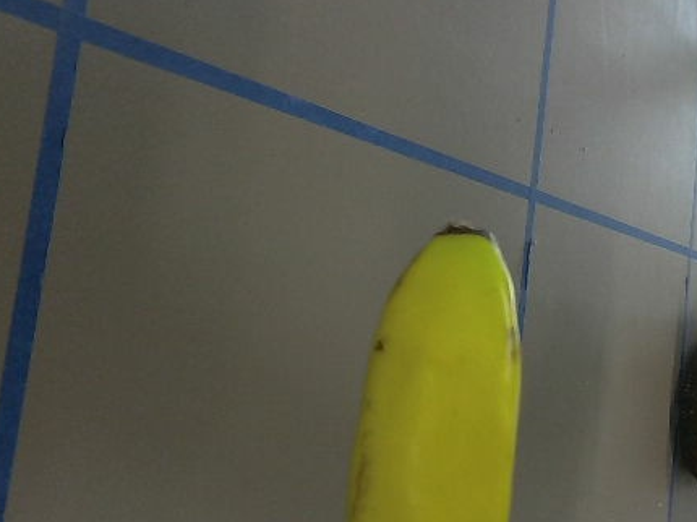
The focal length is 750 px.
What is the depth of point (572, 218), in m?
0.65
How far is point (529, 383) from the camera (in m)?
0.60
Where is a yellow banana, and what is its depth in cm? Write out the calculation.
Pixel: (435, 451)
Edge pixels: (362, 416), (516, 429)
Span in pixels = √((516 - 362)² + (429 - 416)²) = 155 px
Physical span ≈ 3.2 cm
Depth = focal length × physical span / span in pixels = 750 × 3.2 / 155 = 15.5 cm
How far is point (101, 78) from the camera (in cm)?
31.3
